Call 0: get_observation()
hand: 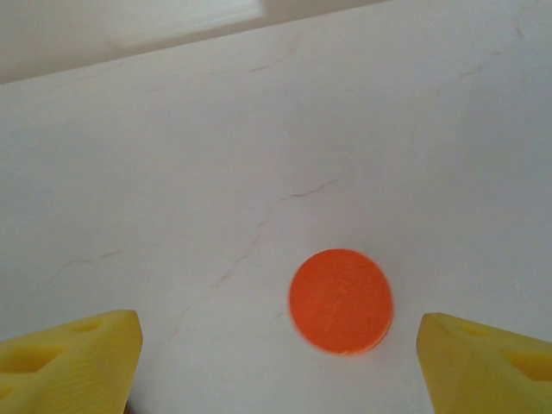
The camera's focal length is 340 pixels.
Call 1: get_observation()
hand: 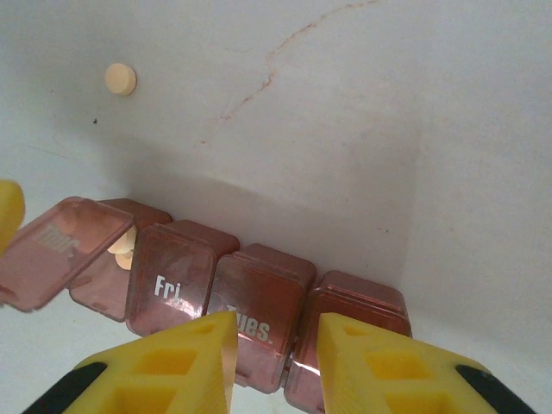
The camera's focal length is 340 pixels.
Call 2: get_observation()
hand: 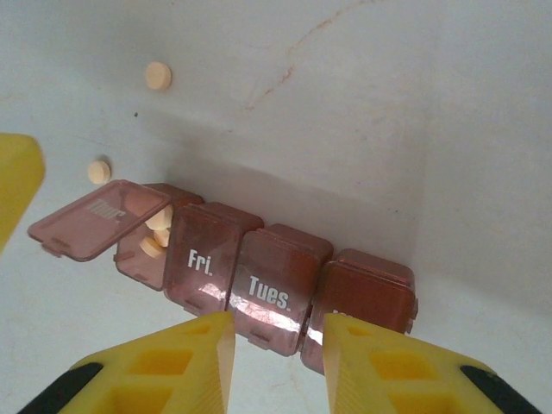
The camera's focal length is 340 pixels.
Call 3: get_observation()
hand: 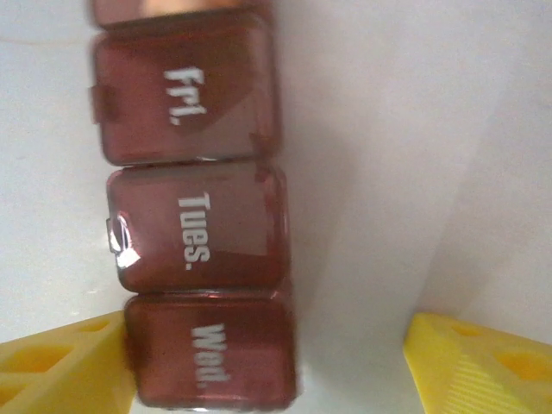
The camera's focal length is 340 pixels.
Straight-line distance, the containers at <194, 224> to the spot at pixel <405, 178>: 5.4 cm.
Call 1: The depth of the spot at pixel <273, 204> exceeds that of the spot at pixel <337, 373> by 4.5 cm.
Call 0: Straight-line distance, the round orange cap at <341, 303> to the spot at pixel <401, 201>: 15.2 cm.
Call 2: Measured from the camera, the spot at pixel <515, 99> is 9.7 cm away.
